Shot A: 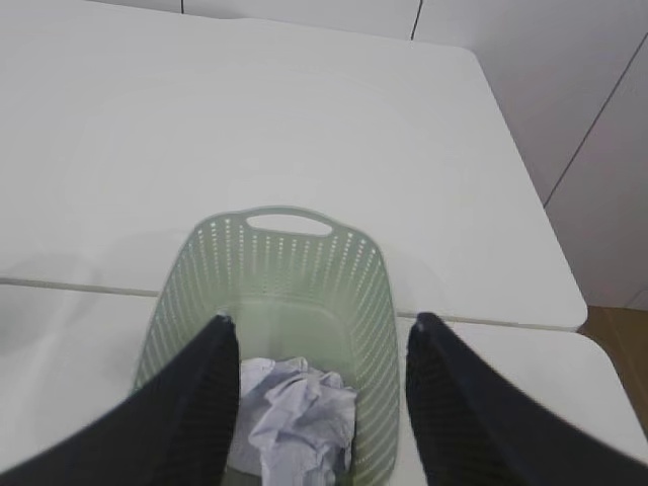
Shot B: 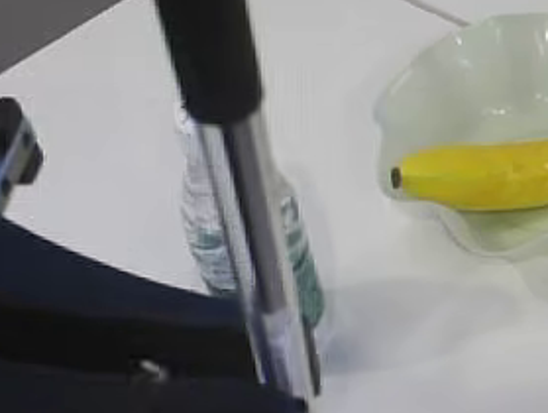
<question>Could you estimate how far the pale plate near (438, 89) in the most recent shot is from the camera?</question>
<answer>64.3 cm.</answer>
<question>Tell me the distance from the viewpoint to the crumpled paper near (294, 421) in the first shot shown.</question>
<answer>29.4 cm.</answer>
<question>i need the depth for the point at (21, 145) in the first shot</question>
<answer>54.7 cm.</answer>
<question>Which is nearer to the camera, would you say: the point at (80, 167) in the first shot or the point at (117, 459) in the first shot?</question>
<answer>The point at (117, 459) in the first shot.</answer>
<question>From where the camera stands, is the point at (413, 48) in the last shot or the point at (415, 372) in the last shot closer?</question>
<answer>The point at (415, 372) in the last shot.</answer>
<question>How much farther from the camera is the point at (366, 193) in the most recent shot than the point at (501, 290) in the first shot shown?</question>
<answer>16.6 cm.</answer>
